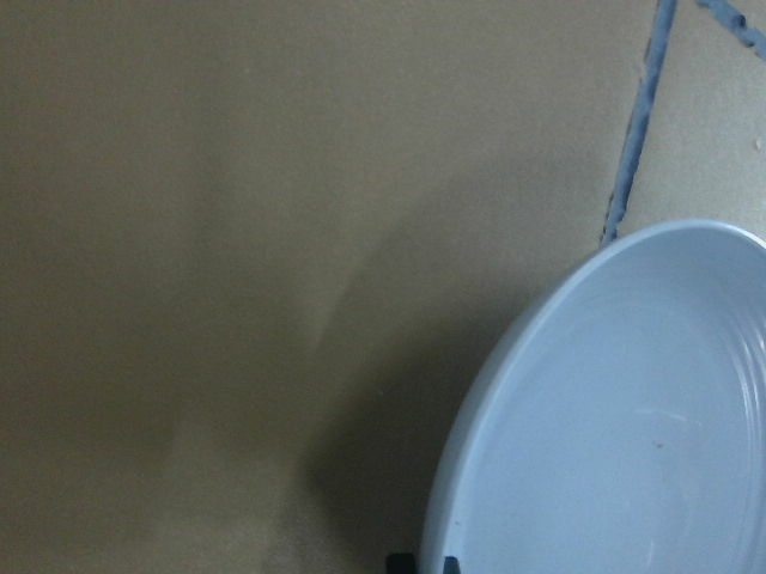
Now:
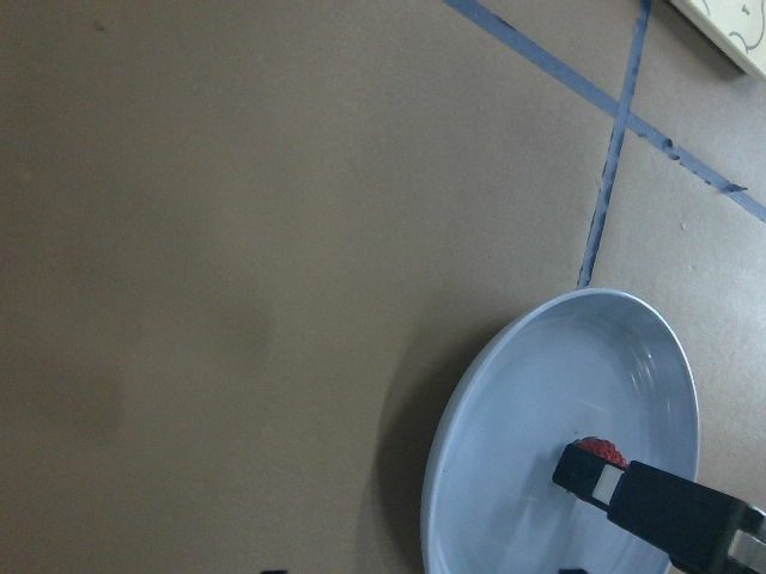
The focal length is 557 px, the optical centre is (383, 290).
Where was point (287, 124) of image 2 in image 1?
out of view
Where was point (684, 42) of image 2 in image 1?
out of view
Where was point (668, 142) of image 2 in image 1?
[740, 20]
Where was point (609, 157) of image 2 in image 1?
[655, 32]
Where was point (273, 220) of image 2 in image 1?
[67, 82]
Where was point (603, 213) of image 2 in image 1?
[645, 115]
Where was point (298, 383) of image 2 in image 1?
[131, 363]
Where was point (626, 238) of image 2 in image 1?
[678, 155]
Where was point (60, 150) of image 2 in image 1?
out of view
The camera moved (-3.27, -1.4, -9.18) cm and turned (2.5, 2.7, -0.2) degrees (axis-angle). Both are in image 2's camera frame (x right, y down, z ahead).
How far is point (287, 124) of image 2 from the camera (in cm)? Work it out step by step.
Match in image 1: out of view, so can't triangulate
Estimated depth: about 21.2 cm
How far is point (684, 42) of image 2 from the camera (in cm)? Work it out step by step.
Match in image 1: out of view, so can't triangulate
Estimated depth: about 34.2 cm
